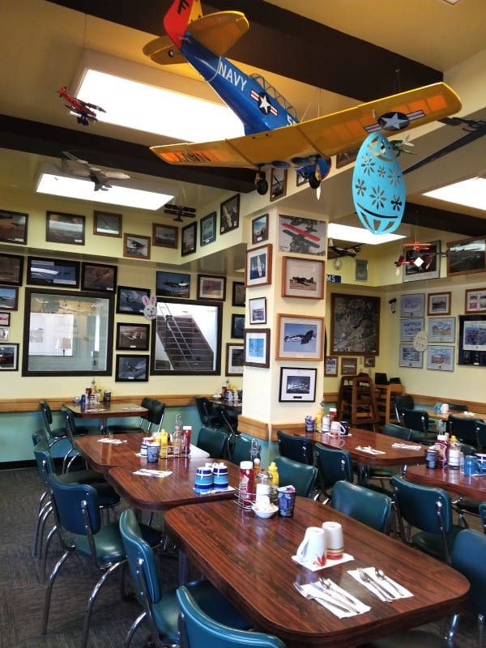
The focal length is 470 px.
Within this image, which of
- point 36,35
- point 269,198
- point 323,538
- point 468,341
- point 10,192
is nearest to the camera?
point 323,538

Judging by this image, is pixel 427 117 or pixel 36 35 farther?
pixel 36 35

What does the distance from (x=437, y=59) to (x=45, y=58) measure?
96.3 inches

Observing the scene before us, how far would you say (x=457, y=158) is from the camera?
322 centimetres

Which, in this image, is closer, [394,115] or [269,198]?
[394,115]

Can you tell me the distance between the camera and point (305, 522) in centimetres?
220

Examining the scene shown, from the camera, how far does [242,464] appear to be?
2.45m

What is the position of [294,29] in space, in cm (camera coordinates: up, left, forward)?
(154, -27, 248)

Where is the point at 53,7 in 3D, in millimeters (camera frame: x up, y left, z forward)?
(1736, 1038, 2592)

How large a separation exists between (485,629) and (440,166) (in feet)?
9.49

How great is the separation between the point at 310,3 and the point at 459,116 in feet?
3.41

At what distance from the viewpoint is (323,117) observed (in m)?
2.23

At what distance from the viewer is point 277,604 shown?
4.78 feet

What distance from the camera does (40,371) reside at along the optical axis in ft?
19.9

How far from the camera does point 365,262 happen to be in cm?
788

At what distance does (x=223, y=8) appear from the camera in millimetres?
2346

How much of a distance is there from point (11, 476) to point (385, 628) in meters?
5.33

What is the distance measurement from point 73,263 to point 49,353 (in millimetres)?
1226

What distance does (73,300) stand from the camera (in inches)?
249

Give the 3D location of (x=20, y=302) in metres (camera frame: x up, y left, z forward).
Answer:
(0.27, 2.82, 5.99)

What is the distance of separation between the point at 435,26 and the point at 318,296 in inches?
98.7

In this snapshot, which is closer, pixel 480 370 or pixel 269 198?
pixel 269 198

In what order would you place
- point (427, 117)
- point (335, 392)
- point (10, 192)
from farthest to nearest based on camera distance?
point (335, 392) → point (10, 192) → point (427, 117)
